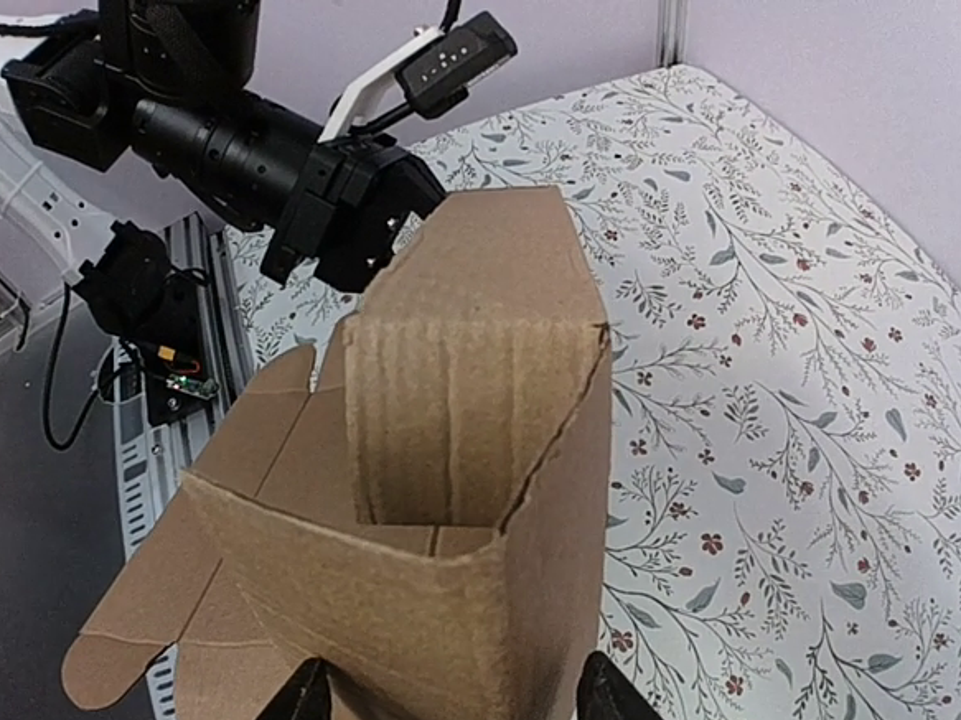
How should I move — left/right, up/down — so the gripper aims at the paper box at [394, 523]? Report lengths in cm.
1.1 cm to the left, 1.9 cm up
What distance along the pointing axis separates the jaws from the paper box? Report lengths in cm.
2.4 cm
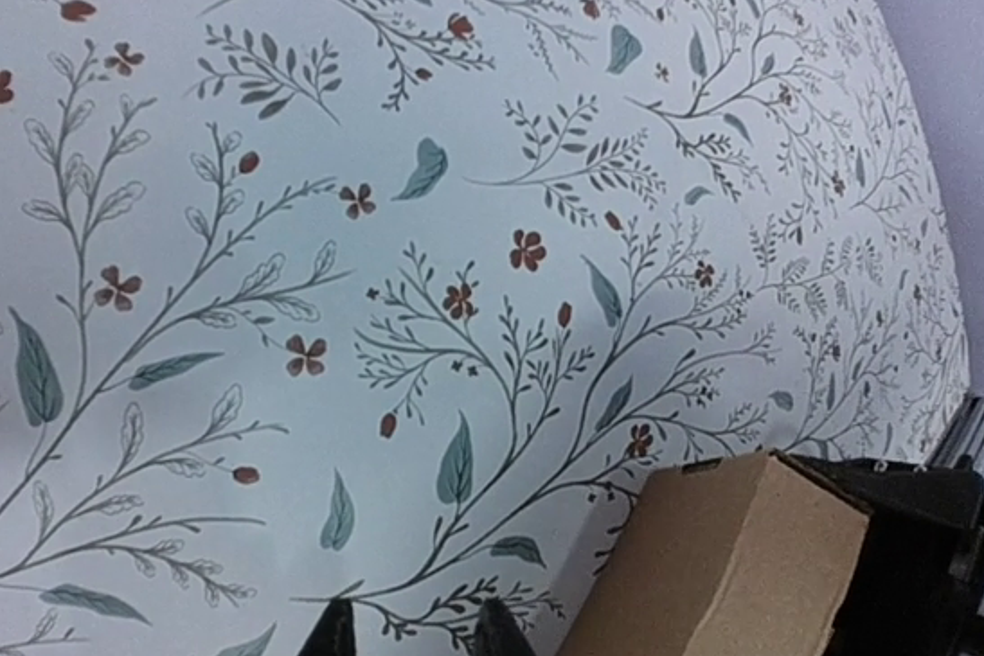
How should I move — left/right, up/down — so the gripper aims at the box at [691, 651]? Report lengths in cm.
7.7 cm to the right, 6.0 cm down
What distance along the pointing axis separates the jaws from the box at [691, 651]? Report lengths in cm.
2.8 cm
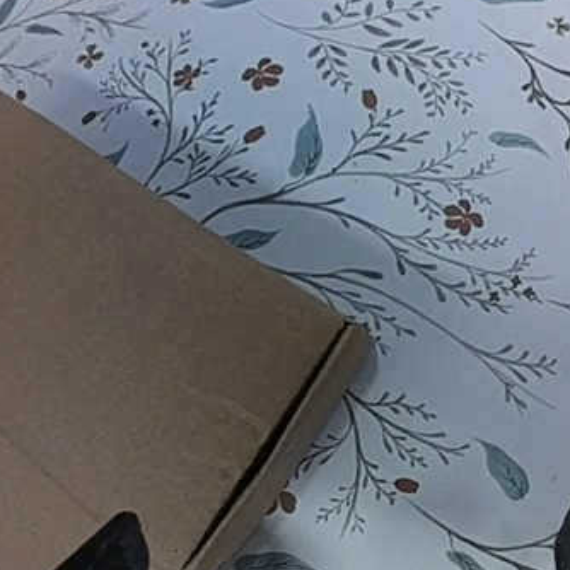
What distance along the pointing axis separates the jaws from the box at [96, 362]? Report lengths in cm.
7.4 cm
